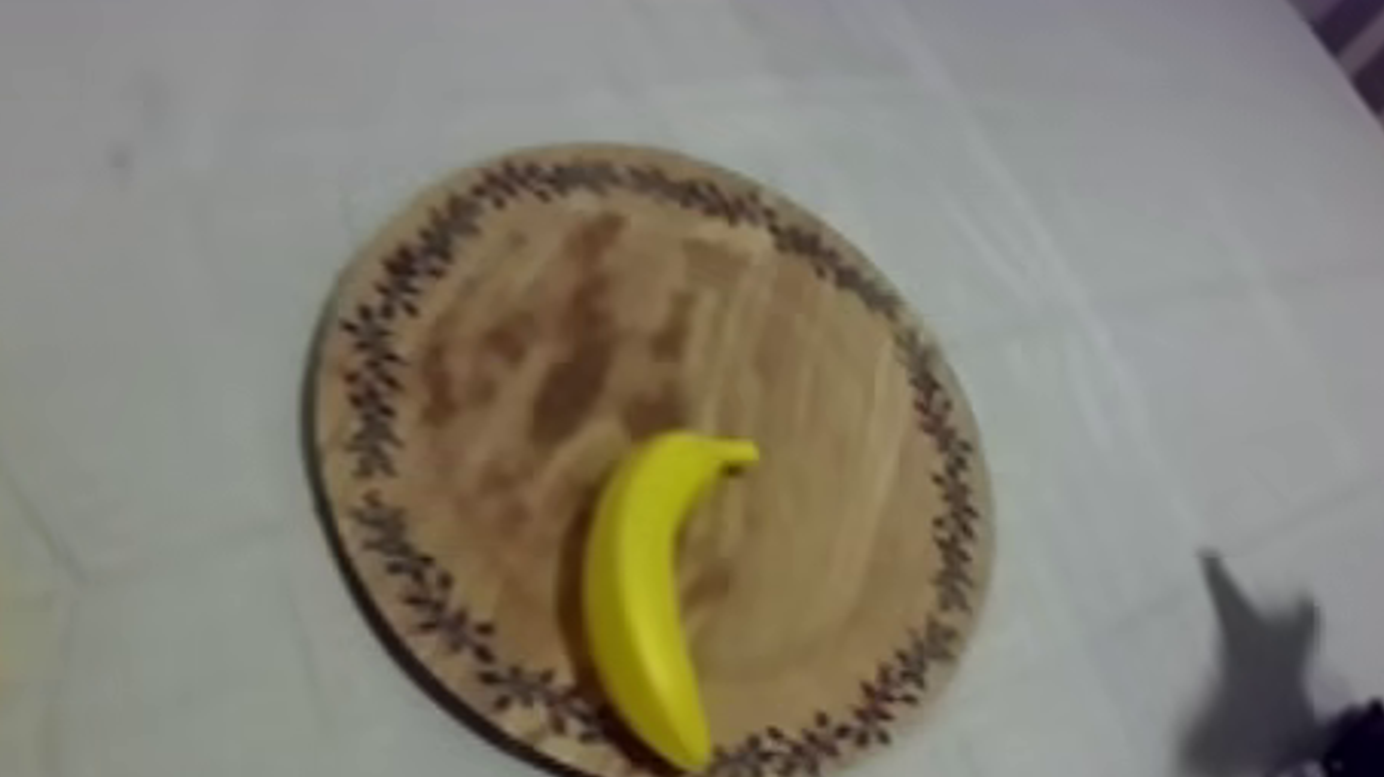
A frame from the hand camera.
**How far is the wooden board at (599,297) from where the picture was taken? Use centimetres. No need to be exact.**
54 cm

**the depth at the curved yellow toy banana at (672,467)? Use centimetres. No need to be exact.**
48 cm

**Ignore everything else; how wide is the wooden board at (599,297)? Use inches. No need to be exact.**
12 in

